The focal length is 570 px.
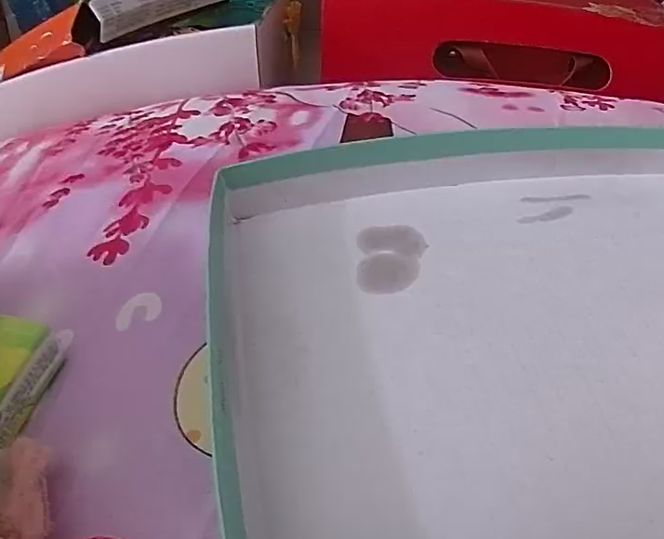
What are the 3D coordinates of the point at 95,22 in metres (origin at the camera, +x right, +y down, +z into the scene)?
(-0.190, -0.203, 0.396)

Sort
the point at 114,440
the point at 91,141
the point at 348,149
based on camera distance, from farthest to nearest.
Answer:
the point at 91,141
the point at 348,149
the point at 114,440

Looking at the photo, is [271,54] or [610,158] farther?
[271,54]

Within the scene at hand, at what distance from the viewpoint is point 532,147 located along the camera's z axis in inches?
10.86

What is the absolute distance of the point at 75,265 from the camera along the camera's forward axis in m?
0.271

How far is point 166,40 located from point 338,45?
0.440 ft

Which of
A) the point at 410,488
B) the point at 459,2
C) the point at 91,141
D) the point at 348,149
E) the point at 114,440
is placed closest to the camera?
the point at 410,488

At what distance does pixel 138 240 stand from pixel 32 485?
0.463 feet

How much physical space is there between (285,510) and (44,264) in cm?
19.4

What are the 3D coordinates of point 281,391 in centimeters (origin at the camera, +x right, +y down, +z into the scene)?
(-1.8, 4.2, 20.0)

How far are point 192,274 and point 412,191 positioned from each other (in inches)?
4.33

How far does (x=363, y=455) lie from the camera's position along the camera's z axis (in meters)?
0.177

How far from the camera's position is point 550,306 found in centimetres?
21.8

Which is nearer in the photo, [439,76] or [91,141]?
[91,141]

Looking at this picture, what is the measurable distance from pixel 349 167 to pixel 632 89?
0.327 meters

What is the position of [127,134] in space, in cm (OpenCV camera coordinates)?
(-13.7, -9.6, 36.2)

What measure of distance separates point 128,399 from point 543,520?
0.156 m

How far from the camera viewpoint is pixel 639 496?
0.153 meters

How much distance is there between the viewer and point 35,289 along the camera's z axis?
0.861ft

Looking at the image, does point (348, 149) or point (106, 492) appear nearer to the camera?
point (106, 492)

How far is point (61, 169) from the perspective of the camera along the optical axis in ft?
1.130

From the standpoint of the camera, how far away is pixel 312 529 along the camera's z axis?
0.161 m

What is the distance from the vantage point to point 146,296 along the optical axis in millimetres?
248
